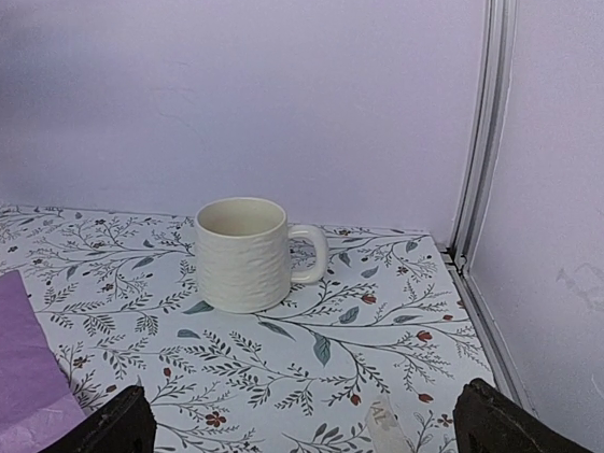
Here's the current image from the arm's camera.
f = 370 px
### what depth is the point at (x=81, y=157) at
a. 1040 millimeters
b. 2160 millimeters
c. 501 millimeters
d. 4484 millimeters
c.

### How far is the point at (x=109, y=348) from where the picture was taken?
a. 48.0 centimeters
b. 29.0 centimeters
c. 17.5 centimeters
b.

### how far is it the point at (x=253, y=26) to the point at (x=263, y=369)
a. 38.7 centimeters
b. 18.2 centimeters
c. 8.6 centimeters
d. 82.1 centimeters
a.

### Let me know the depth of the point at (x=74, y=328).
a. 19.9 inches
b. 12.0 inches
b.

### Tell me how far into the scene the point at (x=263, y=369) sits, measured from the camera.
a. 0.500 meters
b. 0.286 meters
b.

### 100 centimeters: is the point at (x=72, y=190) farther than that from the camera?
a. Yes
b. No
b.

